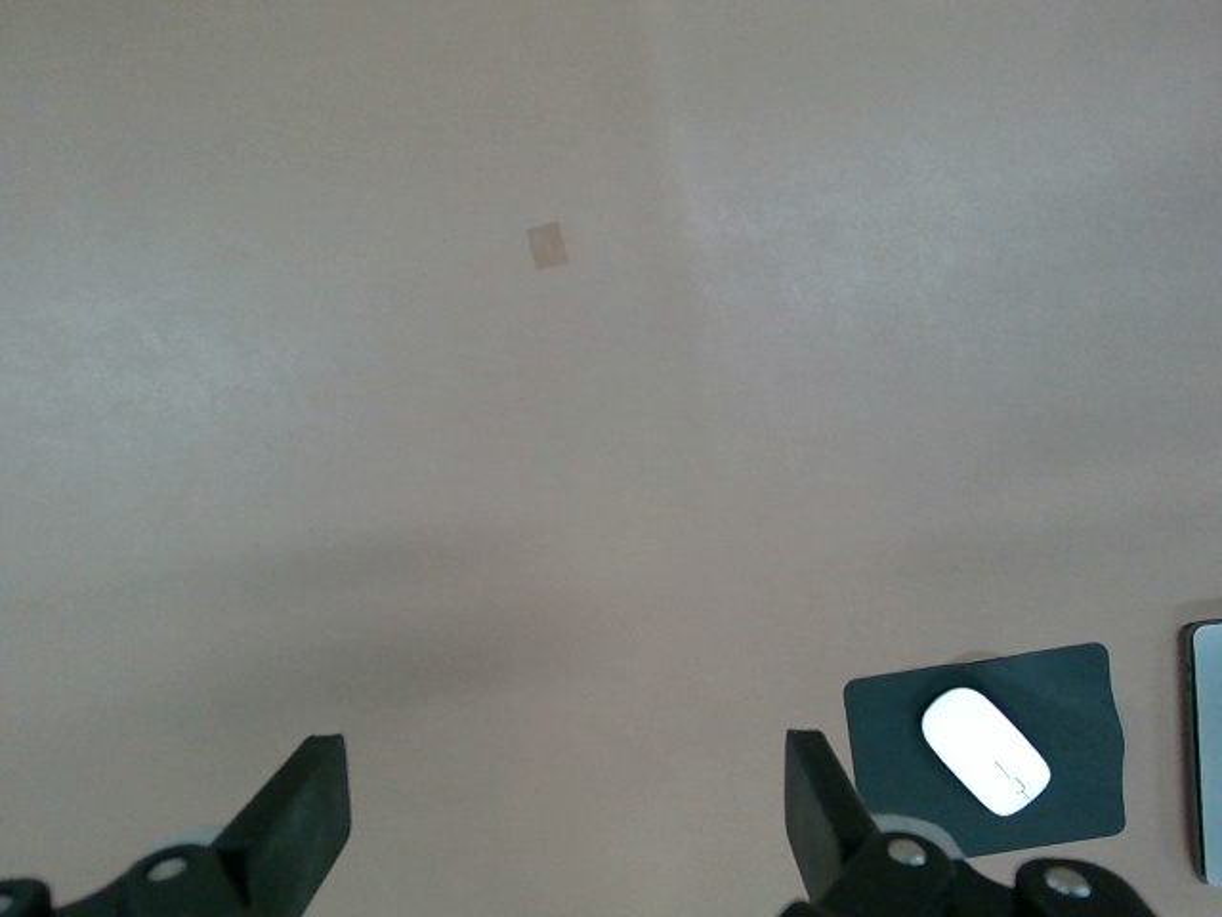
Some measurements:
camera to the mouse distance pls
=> around 0.548 meters
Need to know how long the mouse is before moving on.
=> around 0.108 meters
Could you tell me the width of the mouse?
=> around 0.057 meters
